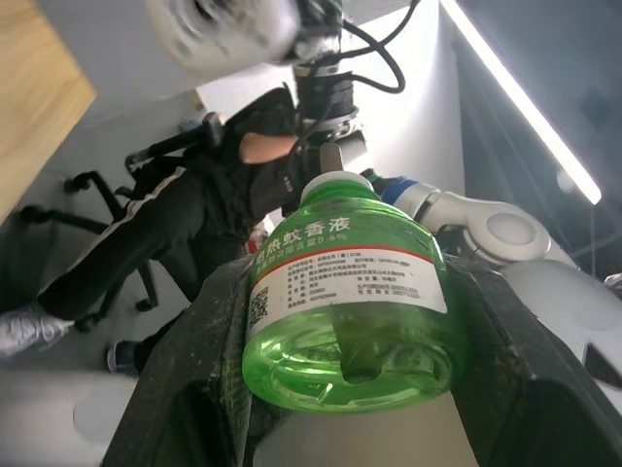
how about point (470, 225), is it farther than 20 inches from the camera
no
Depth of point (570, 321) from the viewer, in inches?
About 10 inches.
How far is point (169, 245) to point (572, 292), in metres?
Somewhere around 0.83 metres.
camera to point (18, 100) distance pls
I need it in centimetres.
Around 41 centimetres.
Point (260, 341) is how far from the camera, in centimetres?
Close to 6 centimetres.
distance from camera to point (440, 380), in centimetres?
8 centimetres.
